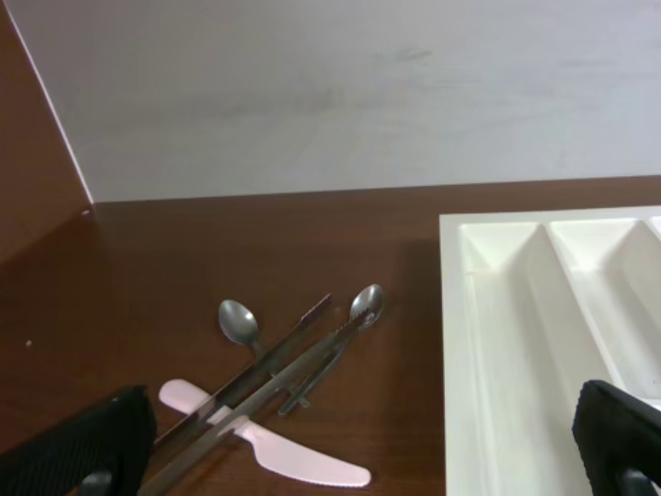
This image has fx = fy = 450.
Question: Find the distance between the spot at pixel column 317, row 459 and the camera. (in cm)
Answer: 27 cm.

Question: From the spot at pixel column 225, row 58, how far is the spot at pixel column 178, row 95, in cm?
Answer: 9 cm.

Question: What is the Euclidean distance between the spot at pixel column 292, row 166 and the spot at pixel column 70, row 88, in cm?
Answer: 32 cm.

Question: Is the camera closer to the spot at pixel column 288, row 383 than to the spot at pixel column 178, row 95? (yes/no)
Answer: Yes.

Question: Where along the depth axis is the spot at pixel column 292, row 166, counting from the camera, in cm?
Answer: 62 cm.

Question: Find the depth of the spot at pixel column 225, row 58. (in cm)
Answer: 57 cm.

